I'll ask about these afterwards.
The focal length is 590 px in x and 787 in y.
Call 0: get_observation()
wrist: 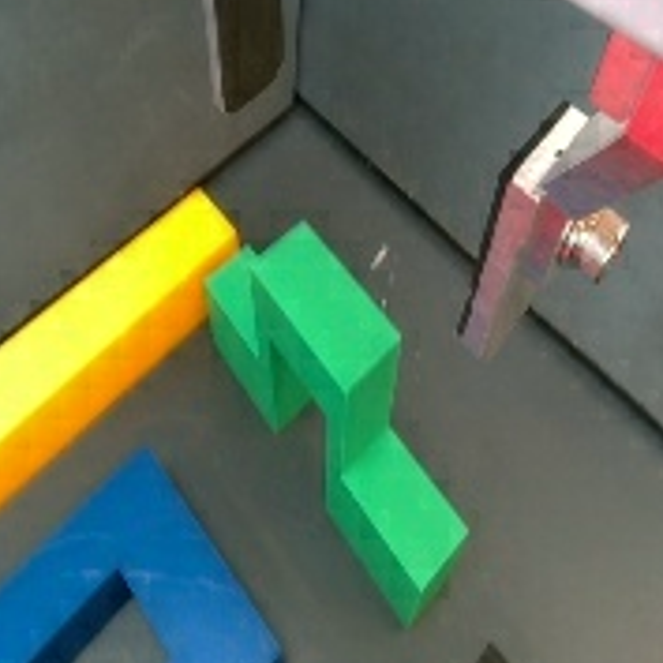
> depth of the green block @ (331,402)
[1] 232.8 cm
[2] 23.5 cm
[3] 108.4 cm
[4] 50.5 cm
[2]
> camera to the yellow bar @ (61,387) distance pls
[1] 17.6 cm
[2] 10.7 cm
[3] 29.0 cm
[3]
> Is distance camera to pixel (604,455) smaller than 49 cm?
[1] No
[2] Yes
[2]
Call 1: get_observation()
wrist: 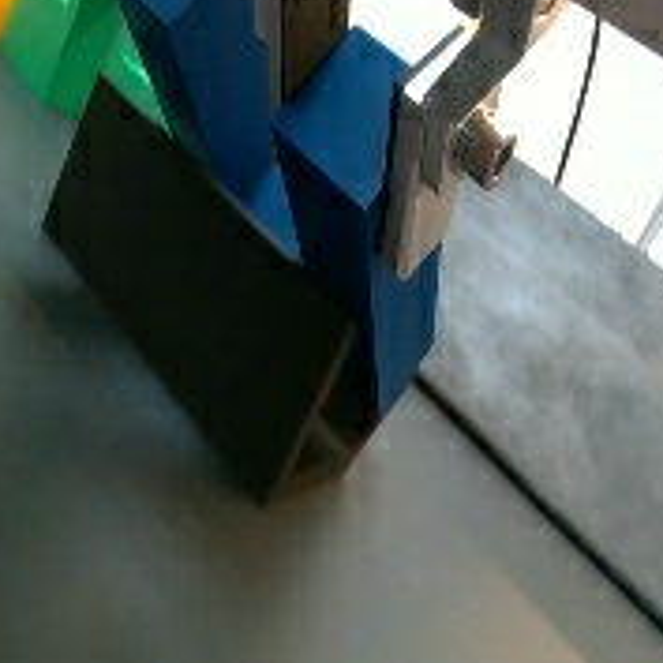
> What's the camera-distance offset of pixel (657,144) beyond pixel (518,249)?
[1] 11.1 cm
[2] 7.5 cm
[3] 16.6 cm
[1]
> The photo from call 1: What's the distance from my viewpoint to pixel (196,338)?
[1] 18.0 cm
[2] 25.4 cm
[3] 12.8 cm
[1]
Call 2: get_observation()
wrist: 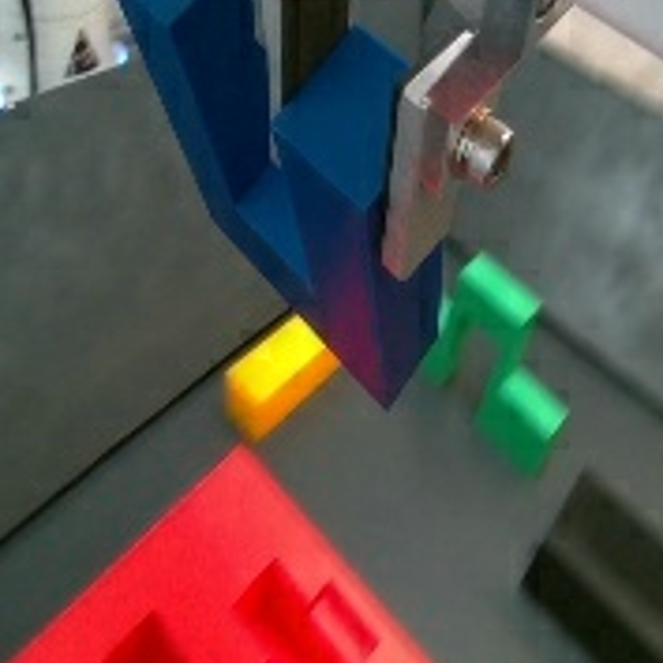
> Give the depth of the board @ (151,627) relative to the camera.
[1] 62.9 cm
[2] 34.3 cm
[2]
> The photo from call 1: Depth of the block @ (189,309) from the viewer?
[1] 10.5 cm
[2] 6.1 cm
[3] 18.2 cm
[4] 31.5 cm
[3]
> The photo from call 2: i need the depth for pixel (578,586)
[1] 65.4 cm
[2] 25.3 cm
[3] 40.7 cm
[3]
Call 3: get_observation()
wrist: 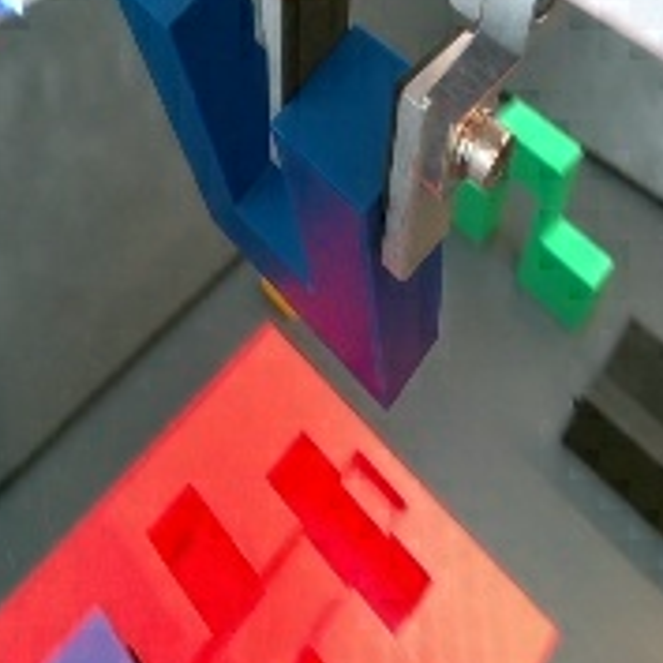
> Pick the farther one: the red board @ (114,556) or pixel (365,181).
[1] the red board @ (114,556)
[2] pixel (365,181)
[1]
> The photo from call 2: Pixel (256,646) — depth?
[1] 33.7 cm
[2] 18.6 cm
[1]
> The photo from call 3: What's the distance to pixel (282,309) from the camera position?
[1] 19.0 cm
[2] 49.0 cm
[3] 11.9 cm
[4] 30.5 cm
[2]
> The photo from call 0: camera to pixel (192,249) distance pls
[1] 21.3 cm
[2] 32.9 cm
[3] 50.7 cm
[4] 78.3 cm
[2]
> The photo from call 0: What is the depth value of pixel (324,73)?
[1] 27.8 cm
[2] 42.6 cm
[2]
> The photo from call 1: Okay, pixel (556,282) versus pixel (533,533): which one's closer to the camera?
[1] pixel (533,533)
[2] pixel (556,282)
[1]
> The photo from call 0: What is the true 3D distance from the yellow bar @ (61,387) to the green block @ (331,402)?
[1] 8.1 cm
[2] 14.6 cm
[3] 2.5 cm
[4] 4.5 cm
[2]
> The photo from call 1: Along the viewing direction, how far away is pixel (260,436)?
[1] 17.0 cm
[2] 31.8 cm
[1]
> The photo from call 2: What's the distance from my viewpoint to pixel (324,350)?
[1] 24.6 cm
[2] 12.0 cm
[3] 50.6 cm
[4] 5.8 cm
[3]
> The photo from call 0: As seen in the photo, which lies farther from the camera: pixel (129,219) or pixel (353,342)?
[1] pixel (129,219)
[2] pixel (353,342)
[1]
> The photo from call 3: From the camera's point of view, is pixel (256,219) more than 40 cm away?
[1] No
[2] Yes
[1]
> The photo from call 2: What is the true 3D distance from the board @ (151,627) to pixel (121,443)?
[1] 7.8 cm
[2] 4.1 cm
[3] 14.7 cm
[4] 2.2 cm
[3]
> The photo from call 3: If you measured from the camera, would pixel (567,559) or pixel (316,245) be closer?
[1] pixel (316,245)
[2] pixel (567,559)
[1]
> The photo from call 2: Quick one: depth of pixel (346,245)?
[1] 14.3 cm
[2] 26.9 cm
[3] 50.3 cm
[1]
